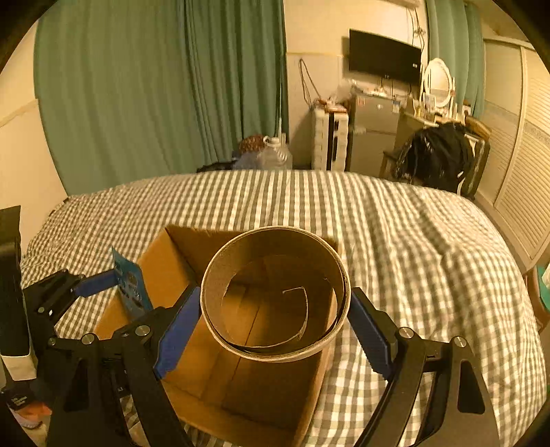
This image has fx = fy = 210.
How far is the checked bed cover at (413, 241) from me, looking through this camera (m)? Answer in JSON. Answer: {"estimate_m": 0.305}
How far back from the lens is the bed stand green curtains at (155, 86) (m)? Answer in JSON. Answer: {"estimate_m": 1.102}
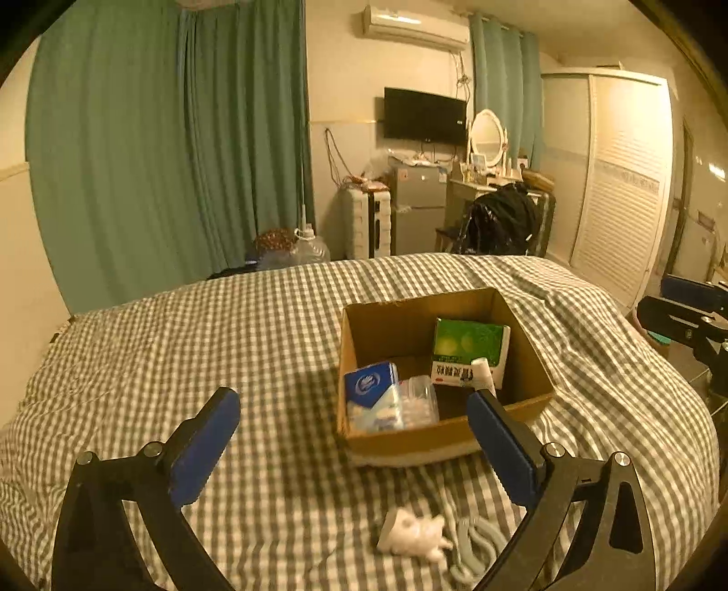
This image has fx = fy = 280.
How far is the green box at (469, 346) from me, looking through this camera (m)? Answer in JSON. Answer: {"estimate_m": 0.309}
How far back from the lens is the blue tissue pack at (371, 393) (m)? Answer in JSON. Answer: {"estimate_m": 0.265}
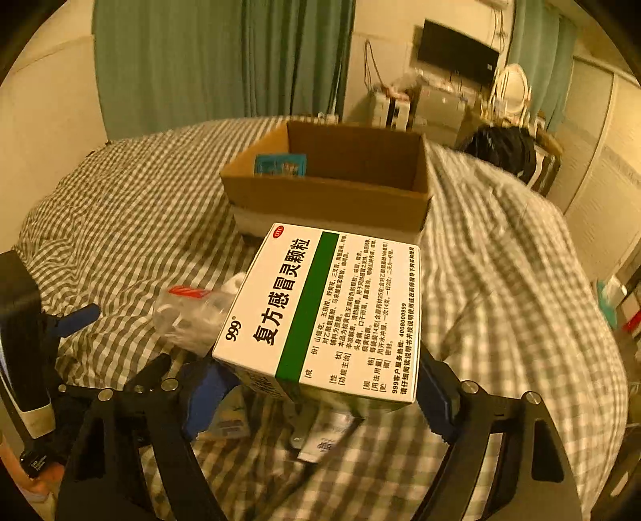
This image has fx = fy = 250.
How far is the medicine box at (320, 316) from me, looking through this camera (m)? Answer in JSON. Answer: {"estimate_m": 0.090}
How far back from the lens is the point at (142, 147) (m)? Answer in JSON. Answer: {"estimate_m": 0.534}
